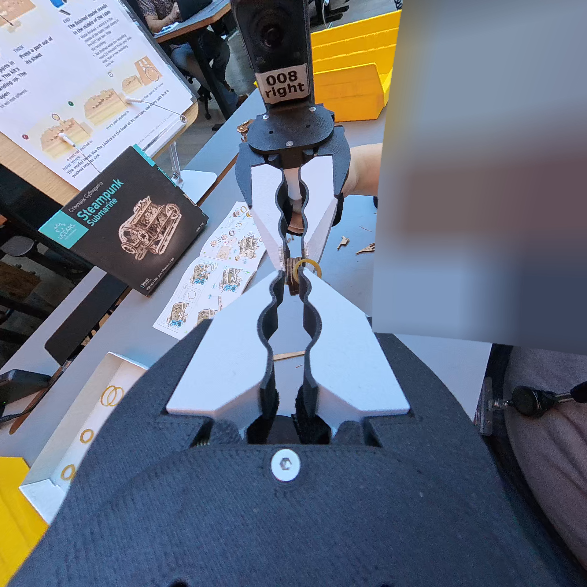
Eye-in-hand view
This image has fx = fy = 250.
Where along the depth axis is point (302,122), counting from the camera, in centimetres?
About 20.4 cm
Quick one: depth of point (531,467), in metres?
About 0.263 m
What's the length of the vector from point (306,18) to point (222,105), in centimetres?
About 279.6 cm
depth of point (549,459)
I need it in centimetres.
About 24.5 cm
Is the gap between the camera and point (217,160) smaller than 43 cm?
No
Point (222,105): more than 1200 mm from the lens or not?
Yes
